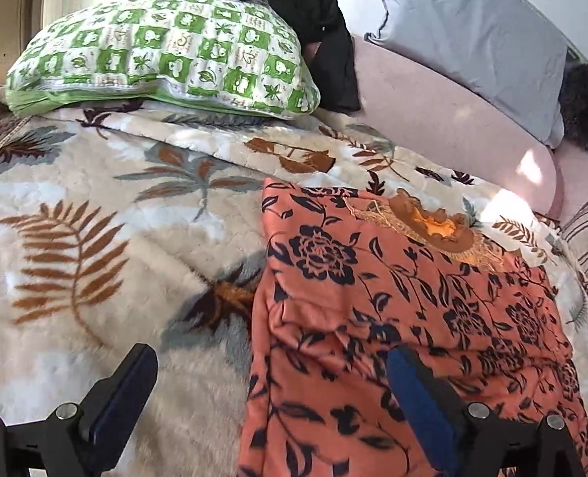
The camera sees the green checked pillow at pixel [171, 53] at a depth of 34.0 centimetres.
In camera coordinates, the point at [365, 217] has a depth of 36.6 centimetres.
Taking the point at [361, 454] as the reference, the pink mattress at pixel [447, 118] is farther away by 39.8 centimetres.
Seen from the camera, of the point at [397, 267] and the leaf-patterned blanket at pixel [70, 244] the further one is the point at [397, 267].
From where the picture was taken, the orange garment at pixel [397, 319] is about 25.0 centimetres away.
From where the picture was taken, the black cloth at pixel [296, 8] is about 46.7 centimetres away.
